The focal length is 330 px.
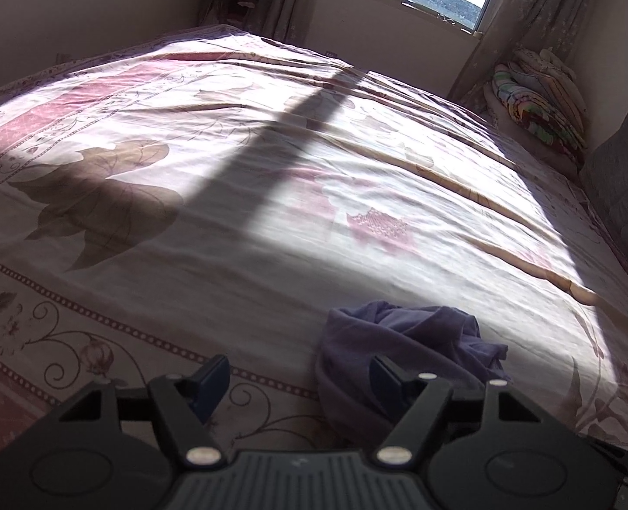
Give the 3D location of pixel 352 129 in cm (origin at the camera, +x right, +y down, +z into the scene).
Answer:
(7.2, -23.2, 57.3)

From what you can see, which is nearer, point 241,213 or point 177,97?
point 241,213

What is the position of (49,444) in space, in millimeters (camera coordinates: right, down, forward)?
(-60, 41, 46)

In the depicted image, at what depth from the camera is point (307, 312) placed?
0.797ft

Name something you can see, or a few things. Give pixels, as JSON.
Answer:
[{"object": "grey cushion", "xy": [626, 181]}]

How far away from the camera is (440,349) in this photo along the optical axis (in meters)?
0.190

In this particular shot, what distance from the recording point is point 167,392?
83 mm

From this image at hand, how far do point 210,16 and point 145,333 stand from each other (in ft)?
8.251

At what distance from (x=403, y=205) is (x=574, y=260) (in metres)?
0.475

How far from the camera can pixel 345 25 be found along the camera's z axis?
1949 millimetres

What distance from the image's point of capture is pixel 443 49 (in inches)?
75.46

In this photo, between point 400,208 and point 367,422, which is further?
point 400,208

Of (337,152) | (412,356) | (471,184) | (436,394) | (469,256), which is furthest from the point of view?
(471,184)

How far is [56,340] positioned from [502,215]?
65.6 cm

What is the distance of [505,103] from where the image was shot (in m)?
1.522

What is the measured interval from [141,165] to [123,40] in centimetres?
178.1

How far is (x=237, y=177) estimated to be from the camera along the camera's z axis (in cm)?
34.9

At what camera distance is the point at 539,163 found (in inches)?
48.71
